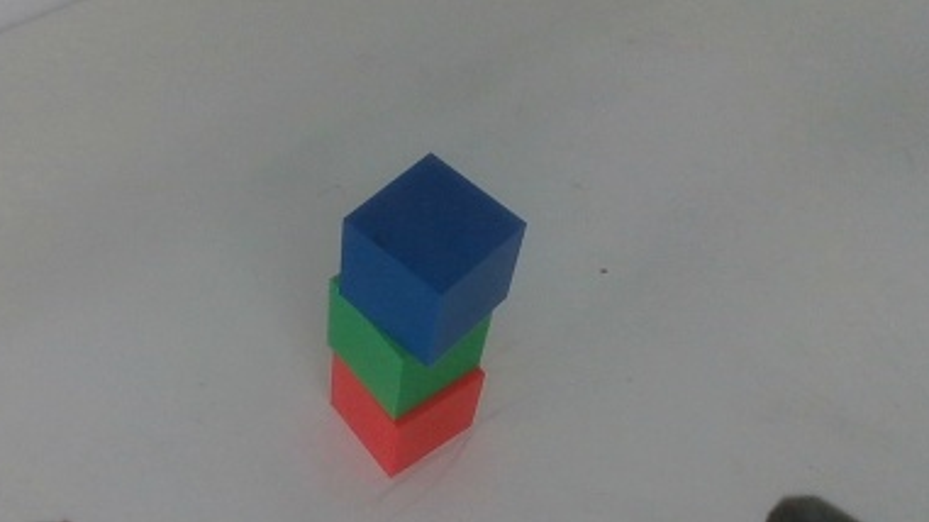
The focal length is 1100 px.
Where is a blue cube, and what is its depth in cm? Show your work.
Pixel: (430, 235)
Endpoints: (368, 315), (488, 195)
Apparent span = sqrt((488 - 368)**2 + (315 - 195)**2) = 170 px
Actual span ~ 6.9 cm
Distance from the camera = focal length * actual span / apparent span = 1100 * 6.9 / 170 = 44.6 cm
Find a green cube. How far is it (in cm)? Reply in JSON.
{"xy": [391, 374], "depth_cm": 45.9}
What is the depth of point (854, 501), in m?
0.53
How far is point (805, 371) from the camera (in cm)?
57.2
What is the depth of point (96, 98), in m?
0.66
